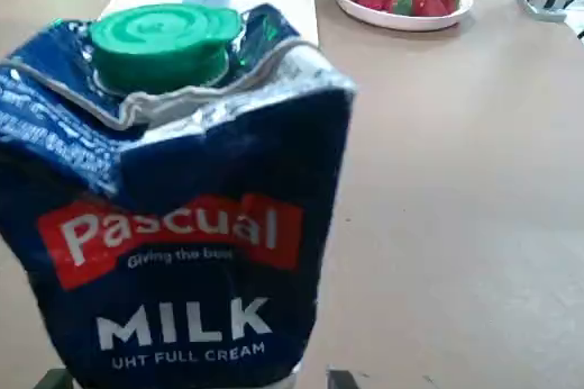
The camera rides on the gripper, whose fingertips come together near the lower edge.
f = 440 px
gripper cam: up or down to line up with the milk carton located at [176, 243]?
up
